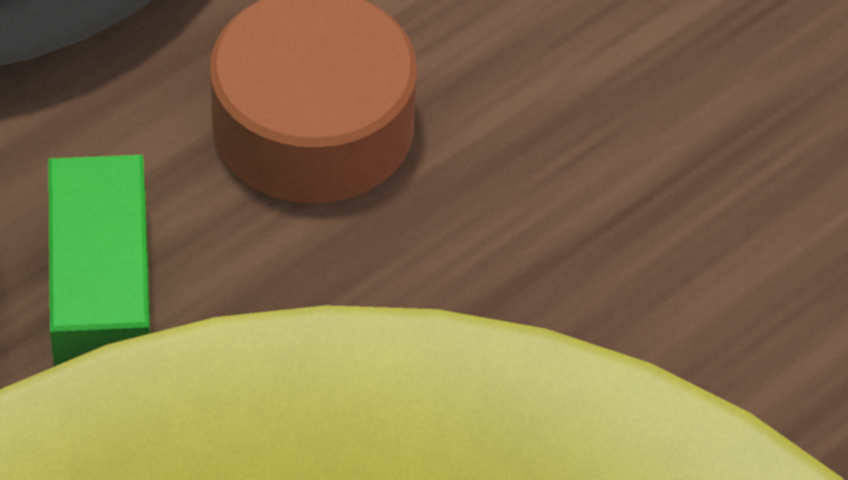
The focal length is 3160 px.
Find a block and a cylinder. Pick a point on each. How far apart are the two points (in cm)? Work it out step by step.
Block: pixel (97, 253), depth: about 65.1 cm
Cylinder: pixel (313, 97), depth: about 67.5 cm
Difference across the image: about 5.5 cm
Depth difference = 67.5 - 65.1 = 2.4 cm
Total distance = sqrt(difference across the image^2 + depth difference^2) = sqrt(5.5^2 + 2.4^2) = 6.0 cm
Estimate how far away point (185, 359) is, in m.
0.632
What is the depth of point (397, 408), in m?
0.633
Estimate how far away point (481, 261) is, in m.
0.678
